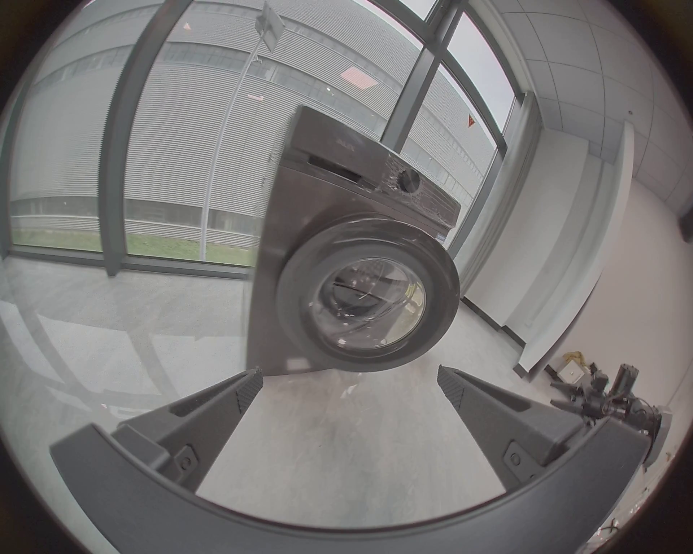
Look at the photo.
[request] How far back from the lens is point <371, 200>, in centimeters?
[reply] 40.7cm
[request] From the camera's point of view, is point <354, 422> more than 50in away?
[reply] no
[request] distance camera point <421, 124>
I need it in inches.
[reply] 40.3in
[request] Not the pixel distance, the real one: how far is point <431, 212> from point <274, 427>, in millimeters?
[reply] 836mm
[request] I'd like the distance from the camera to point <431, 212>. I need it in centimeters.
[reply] 49.9cm
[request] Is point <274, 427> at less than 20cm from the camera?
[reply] no
